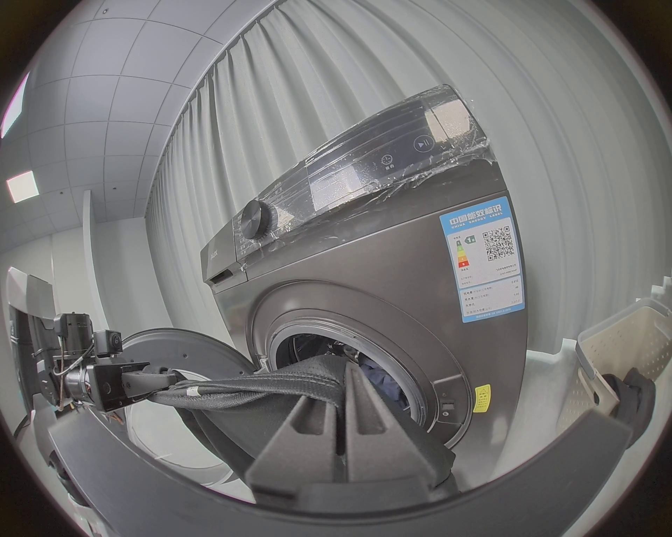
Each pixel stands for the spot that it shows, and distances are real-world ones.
Pixel 462,310 lies at a distance from pixel 193,140 of about 220.6 centimetres.
Of the two, pixel 193,140 and pixel 338,188, the one nearest the camera is pixel 338,188.
Seen from the camera, pixel 336,209 lies at a depth of 18.6 centimetres.
Pixel 226,200 lies at a distance from pixel 336,209 of about 123.4 centimetres.
Looking at pixel 462,310 and pixel 226,200, the one further back is pixel 226,200.
From where the picture was taken, pixel 287,192 is about 22.3 centimetres away.
Along the camera's viewing axis, pixel 322,186 is 19.2 centimetres out.
